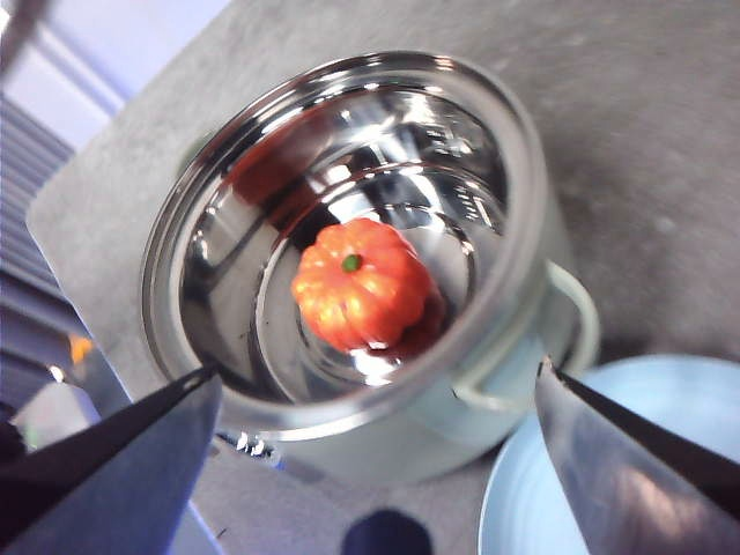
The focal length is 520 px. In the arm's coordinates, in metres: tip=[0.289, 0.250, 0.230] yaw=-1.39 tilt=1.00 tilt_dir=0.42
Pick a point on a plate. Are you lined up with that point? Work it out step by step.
Plate: at (533, 500)
Spot straight below the gripper: (497, 512)
Offset right in the picture ≈ 0.020 m
Offset up in the picture ≈ 0.008 m
Picture right, in the arm's axes = (cos(yaw), sin(yaw)) = (cos(-1.39), sin(-1.39)) = (0.180, -0.984)
Picture up, in the arm's axes = (-sin(yaw), cos(yaw)) = (0.984, 0.180)
Move = offset right * picture right + offset up * picture up = 0.020 * (0.180, -0.984) + 0.008 * (0.984, 0.180) = (0.011, -0.018) m
Target = tip + move = (0.289, 0.250) + (0.011, -0.018) = (0.300, 0.232) m
Distance to move = sqrt(0.011^2 + (-0.018)^2) = 0.021 m
Lined up (within 0.02 m)? 0.021 >= 0.02, so no
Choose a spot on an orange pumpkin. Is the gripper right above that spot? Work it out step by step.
Orange pumpkin: at (359, 283)
Spot straight below the gripper: (497, 512)
Offset right in the picture ≈ -0.050 m
Offset up in the picture ≈ 0.105 m
Picture right, in the arm's axes = (cos(yaw), sin(yaw)) = (cos(-1.39), sin(-1.39)) = (0.180, -0.984)
Picture up, in the arm's axes = (-sin(yaw), cos(yaw)) = (0.984, 0.180)
Move = offset right * picture right + offset up * picture up = -0.050 * (0.180, -0.984) + 0.105 * (0.984, 0.180) = (0.094, 0.068) m
Target = tip + move = (0.289, 0.250) + (0.094, 0.068) = (0.383, 0.318) m
Distance to move = sqrt(0.094^2 + 0.068^2) = 0.116 m
Lined up (within 0.02 m)? 0.116 >= 0.02, so no
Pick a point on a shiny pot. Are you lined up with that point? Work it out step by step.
Shiny pot: at (266, 177)
Spot straight below the gripper: (497, 512)
Offset right in the picture ≈ -0.121 m
Offset up in the picture ≈ 0.207 m
Picture right, in the arm's axes = (cos(yaw), sin(yaw)) = (cos(-1.39), sin(-1.39)) = (0.180, -0.984)
Picture up, in the arm's axes = (-sin(yaw), cos(yaw)) = (0.984, 0.180)
Move = offset right * picture right + offset up * picture up = -0.121 * (0.180, -0.984) + 0.207 * (0.984, 0.180) = (0.182, 0.156) m
Target = tip + move = (0.289, 0.250) + (0.182, 0.156) = (0.471, 0.406) m
Distance to move = sqrt(0.182^2 + 0.156^2) = 0.240 m
Lined up (within 0.02 m)? 0.240 >= 0.02, so no
